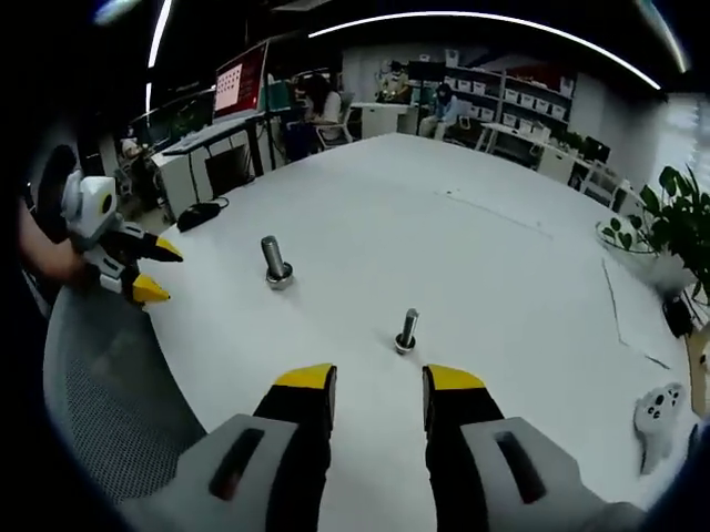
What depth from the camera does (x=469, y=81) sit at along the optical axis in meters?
3.639

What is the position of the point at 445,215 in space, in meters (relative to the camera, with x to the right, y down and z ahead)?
(0.143, -0.093, 0.420)

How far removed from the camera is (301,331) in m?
0.236

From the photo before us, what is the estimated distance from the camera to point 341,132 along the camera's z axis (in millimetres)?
2190

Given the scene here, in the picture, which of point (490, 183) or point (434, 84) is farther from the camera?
point (434, 84)

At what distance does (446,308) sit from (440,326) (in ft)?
0.088

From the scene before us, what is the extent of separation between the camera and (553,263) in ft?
1.059

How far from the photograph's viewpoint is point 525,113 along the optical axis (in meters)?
3.267

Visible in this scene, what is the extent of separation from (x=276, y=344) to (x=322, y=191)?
1.216 ft

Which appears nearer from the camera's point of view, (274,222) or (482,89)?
(274,222)

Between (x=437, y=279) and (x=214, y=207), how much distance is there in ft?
1.600

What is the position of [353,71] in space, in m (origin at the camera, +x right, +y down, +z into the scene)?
(-0.369, -4.429, 4.009)

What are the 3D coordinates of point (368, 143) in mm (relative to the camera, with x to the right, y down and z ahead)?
(-2, -492, 862)

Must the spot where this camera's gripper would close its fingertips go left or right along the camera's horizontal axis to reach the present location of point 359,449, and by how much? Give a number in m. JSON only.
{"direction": "left", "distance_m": 0.019}

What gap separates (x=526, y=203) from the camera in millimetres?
495

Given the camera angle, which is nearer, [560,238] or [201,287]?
[201,287]

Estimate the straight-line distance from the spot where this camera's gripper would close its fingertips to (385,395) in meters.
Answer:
0.086

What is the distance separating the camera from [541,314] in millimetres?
246

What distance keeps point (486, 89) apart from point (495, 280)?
551.3 centimetres

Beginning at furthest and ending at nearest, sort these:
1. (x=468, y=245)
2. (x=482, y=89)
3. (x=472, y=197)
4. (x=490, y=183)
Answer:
(x=482, y=89), (x=490, y=183), (x=472, y=197), (x=468, y=245)

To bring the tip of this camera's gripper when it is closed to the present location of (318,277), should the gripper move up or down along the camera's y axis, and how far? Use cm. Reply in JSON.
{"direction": "up", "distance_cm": 3.9}

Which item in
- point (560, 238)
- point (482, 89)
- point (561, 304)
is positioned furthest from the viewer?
point (482, 89)

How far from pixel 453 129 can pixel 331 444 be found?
215.22 inches

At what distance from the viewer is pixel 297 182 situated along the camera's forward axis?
547mm

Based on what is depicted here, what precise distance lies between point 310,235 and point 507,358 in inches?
12.96

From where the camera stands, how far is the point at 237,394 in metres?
0.176

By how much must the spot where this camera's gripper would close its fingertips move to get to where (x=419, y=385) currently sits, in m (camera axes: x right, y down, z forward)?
(0.035, 0.056, 0.065)
